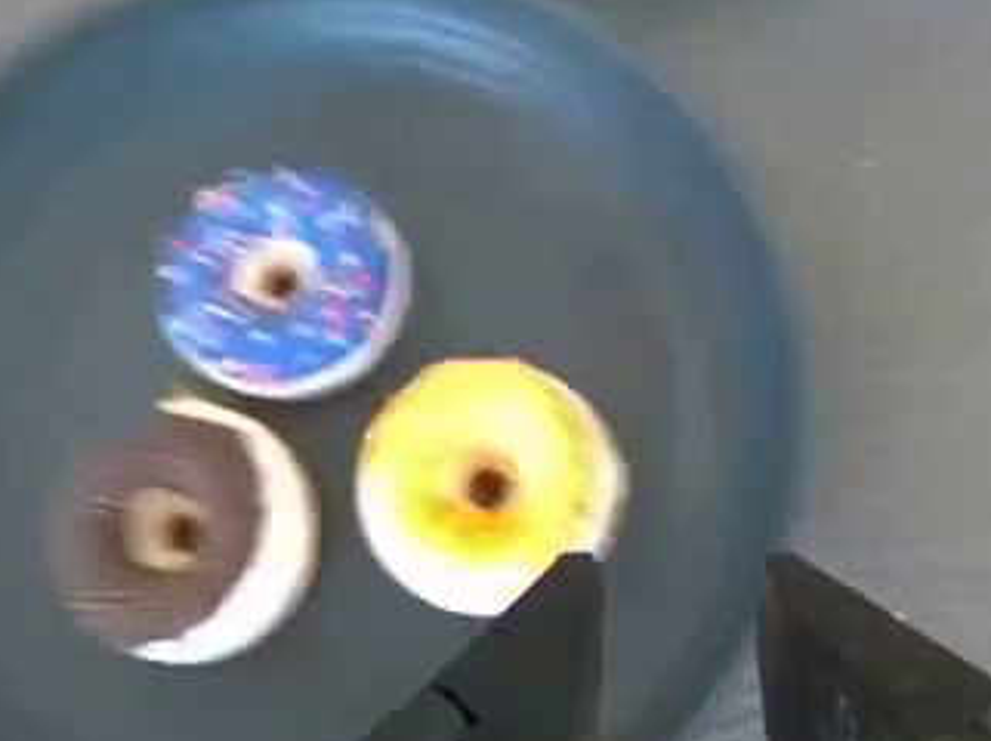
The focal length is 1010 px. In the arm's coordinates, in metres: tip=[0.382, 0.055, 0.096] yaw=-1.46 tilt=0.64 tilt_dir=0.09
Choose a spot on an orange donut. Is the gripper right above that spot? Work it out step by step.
Orange donut: at (480, 483)
Where the gripper would land: (619, 671)
Offset right in the picture ≈ -0.026 m
Offset up in the picture ≈ 0.034 m
Picture right, in the arm's axes = (cos(yaw), sin(yaw)) = (cos(-1.46), sin(-1.46)) = (0.111, -0.994)
Picture up, in the arm's axes = (-sin(yaw), cos(yaw)) = (0.994, 0.111)
Move = offset right × picture right + offset up × picture up = -0.026 × (0.111, -0.994) + 0.034 × (0.994, 0.111) = (0.031, 0.030) m
Goal = tip + move = (0.382, 0.055) + (0.031, 0.030) = (0.413, 0.085) m
Distance to move = √(0.031² + 0.030²) = 0.043 m
Lined up (within 0.02 m)? 0.043 ≥ 0.02, so no
